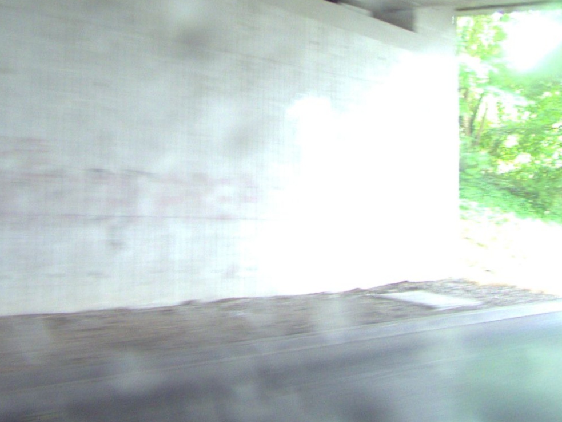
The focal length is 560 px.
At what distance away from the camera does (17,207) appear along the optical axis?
6.38 meters

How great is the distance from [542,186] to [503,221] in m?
4.17

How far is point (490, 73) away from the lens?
1542 cm

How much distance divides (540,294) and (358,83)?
14.3 ft

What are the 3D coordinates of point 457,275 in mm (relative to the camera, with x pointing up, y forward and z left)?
(-1170, 11458, -3258)

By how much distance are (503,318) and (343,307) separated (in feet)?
6.80

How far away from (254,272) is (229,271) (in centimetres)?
46

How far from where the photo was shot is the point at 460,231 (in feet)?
49.3

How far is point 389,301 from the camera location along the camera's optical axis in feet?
27.5

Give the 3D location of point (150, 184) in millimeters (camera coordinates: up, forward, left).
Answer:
(351, 7616, 1807)

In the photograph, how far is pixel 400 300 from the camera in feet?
27.9

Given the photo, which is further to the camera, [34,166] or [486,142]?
[486,142]

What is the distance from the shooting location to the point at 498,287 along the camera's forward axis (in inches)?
406

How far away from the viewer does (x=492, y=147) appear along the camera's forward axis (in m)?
20.0

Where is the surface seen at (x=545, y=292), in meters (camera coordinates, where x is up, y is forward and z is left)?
(-1.26, 10.08, -4.22)

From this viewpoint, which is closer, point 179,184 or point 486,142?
point 179,184

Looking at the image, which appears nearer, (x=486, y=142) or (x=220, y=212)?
(x=220, y=212)

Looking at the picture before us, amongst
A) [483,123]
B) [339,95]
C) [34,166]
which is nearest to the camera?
[34,166]

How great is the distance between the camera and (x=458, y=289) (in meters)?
9.89

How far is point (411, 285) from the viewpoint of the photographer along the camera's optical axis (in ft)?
32.7

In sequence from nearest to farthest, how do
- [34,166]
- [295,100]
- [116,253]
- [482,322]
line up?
[34,166]
[116,253]
[482,322]
[295,100]

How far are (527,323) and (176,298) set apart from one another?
181 inches

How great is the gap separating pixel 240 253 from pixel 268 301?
2.96ft
